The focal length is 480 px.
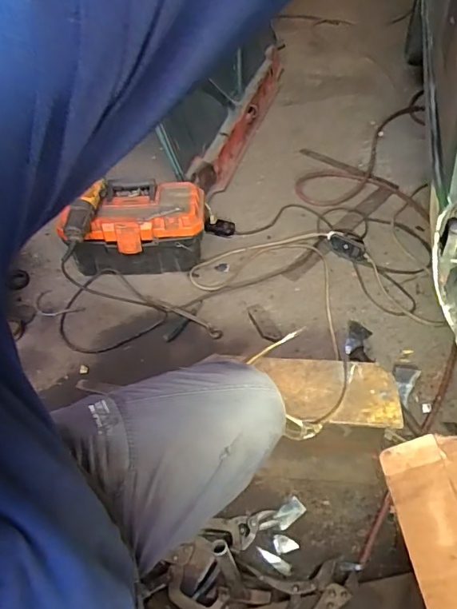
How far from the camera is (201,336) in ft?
4.002

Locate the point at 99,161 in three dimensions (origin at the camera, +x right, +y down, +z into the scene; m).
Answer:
(-0.061, -0.068, 0.226)

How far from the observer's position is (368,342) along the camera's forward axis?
1.196 m

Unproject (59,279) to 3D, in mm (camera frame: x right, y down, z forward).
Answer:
(-484, -72, 1363)

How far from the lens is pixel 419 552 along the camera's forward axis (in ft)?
1.122

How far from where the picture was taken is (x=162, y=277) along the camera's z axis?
136.6 cm

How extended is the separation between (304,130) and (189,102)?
561mm

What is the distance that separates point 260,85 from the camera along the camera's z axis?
1.958 meters

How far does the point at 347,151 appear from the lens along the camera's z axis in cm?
177.0

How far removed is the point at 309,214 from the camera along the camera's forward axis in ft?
5.066

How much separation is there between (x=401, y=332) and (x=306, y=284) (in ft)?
0.944

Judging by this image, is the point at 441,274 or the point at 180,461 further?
the point at 441,274

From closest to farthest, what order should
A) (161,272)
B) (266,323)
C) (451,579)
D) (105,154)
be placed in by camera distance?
(105,154) < (451,579) < (266,323) < (161,272)

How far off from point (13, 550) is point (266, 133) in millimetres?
1838

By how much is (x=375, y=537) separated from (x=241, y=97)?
156.1 centimetres

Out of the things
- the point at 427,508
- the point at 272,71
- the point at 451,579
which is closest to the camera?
the point at 451,579

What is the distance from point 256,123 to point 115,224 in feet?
3.072

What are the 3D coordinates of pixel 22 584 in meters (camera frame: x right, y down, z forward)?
(-0.125, 0.169, 0.288)

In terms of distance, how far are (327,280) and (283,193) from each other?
1.365ft

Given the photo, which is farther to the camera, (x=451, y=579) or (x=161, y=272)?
(x=161, y=272)

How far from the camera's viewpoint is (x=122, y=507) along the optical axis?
0.578m

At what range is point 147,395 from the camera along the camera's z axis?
0.621 meters

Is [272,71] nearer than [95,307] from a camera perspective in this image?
No
